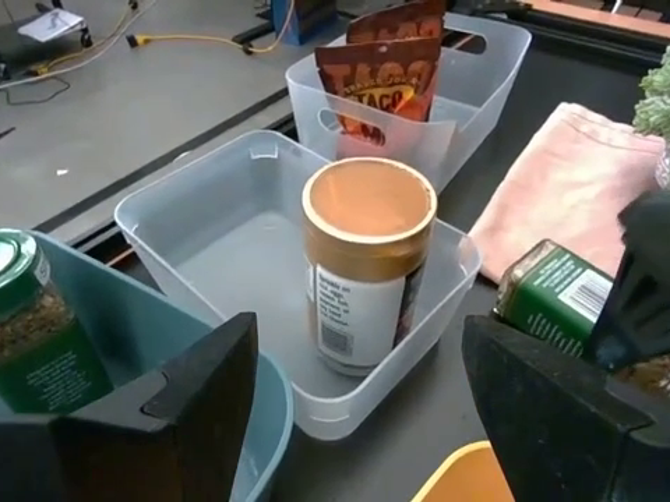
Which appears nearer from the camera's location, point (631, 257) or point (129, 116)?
point (631, 257)

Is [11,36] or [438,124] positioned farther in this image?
[11,36]

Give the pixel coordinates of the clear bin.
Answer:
(207, 229)

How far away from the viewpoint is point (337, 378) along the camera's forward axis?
260mm

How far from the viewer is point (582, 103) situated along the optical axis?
18.92 inches

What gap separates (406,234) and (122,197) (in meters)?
1.729

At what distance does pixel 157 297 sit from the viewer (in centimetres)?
20.1

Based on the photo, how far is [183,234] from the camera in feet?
1.021

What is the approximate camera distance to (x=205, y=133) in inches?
77.97

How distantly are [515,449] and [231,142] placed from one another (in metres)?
0.271

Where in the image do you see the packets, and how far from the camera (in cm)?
(381,70), 30.2 cm

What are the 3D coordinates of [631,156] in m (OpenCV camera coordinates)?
(0.256, -0.081, 0.404)

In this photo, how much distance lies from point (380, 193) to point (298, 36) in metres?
2.726

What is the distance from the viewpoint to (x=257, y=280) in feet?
1.018

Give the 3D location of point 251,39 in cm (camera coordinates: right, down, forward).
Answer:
(-50.4, -127.4, 270.3)

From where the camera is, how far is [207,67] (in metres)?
2.436

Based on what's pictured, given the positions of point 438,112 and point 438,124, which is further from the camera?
point 438,112

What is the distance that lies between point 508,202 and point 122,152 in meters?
1.899

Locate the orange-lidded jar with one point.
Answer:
(367, 265)

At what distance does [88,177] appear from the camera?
1766 mm
